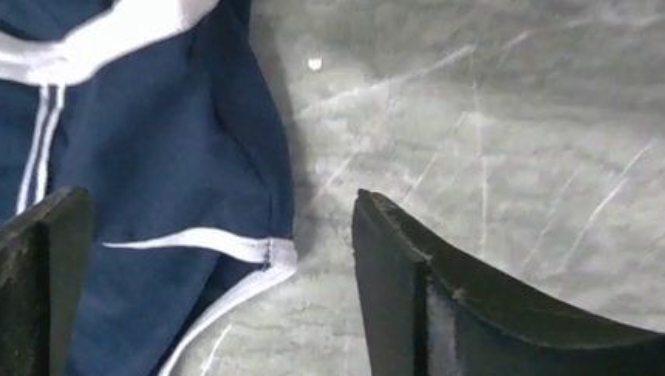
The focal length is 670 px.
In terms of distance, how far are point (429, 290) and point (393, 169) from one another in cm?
12.2

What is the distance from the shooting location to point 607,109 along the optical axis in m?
0.197

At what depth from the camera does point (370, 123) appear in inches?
8.22

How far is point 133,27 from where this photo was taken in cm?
17.9

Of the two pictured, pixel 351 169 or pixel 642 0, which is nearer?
pixel 642 0

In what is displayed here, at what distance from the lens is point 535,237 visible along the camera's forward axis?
0.707 feet

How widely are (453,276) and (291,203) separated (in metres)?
0.120

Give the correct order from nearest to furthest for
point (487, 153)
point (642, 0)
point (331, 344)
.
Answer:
point (642, 0) < point (487, 153) < point (331, 344)

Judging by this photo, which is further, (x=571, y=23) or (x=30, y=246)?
(x=571, y=23)

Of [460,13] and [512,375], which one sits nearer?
[512,375]

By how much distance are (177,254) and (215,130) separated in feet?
0.188

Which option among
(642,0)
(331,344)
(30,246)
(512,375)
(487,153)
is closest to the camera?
(512,375)

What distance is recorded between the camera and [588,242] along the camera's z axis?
0.700ft

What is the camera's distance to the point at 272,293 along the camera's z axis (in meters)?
0.239

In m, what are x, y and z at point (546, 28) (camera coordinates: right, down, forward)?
(0.059, -0.044, 0.190)

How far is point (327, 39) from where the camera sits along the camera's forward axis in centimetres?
20.1

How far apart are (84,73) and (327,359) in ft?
0.427

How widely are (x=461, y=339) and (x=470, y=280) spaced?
15 mm

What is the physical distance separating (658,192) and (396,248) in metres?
0.125

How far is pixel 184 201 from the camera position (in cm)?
20.4

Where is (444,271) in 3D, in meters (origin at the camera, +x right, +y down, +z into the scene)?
(0.015, 0.011, 0.098)

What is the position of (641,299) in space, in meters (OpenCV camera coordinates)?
(0.091, 0.033, 0.218)

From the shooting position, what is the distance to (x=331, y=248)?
228 millimetres
